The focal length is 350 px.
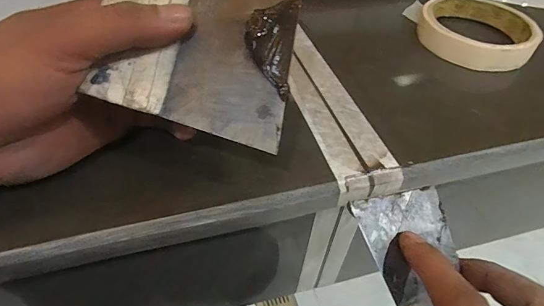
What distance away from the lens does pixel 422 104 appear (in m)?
0.63

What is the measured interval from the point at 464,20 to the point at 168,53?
0.955 ft

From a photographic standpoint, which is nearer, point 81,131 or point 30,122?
point 30,122

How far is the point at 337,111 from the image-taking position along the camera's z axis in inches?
9.38

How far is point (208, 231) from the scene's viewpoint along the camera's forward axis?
0.620ft

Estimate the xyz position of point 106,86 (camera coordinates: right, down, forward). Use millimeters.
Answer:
(-78, -31, 157)

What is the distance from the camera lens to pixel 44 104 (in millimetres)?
148

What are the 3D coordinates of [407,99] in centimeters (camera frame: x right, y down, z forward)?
(24.0, -9.6, 63.4)

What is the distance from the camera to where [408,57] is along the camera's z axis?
59.5 cm

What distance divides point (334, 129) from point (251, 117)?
8.4 centimetres

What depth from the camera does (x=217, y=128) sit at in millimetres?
156

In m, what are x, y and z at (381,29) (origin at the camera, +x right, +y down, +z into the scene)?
(0.178, -0.202, 0.572)

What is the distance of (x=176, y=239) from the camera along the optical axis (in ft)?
0.60

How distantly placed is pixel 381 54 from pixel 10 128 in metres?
0.56

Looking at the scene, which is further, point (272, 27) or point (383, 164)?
point (383, 164)

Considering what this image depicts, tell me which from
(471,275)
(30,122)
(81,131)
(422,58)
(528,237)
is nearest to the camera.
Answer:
(30,122)

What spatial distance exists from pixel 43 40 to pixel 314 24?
0.51 m

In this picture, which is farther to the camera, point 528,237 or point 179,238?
point 528,237

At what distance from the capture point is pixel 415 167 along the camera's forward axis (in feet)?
0.70

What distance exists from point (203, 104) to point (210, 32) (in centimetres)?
3.7

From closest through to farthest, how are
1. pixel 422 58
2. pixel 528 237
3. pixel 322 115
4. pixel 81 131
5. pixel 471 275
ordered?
pixel 81 131
pixel 471 275
pixel 322 115
pixel 422 58
pixel 528 237

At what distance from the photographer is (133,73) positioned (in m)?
0.16

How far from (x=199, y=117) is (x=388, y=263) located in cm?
12.9
